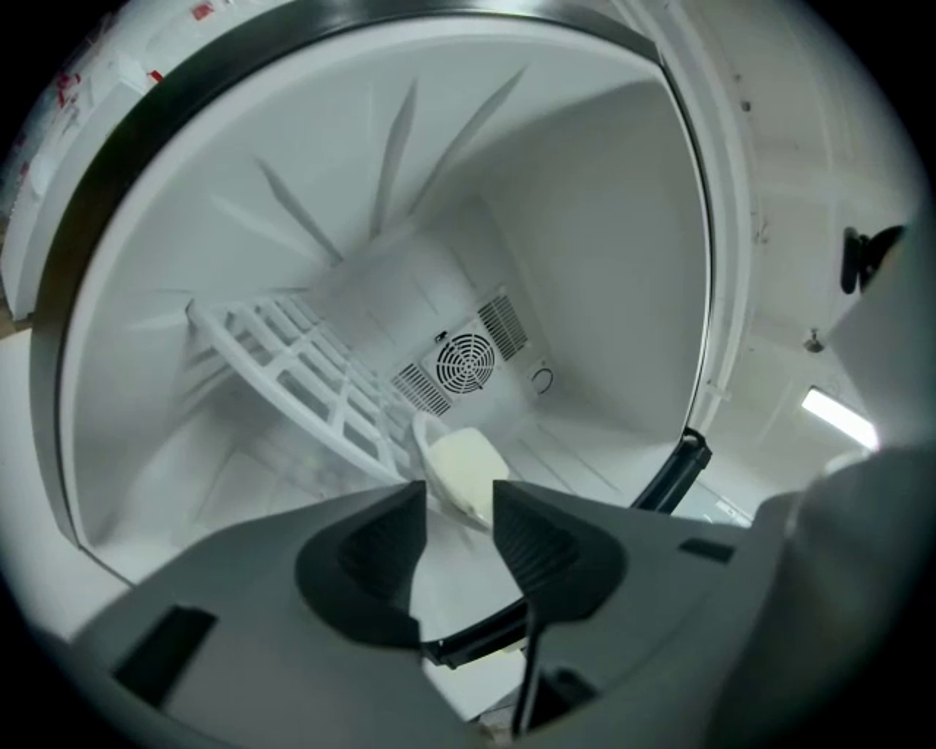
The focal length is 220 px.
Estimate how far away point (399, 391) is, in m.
0.263
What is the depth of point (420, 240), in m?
0.210
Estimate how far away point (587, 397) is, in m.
0.335
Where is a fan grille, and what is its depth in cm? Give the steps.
Location: (465, 360)
Endpoints: (465, 334), (465, 392)
Span in pixels = 392 − 334 = 58 px
Real span ≈ 7.7 cm
Depth = focal length × real span / span in pixels = 220 × 7.7 / 58 = 29.2 cm
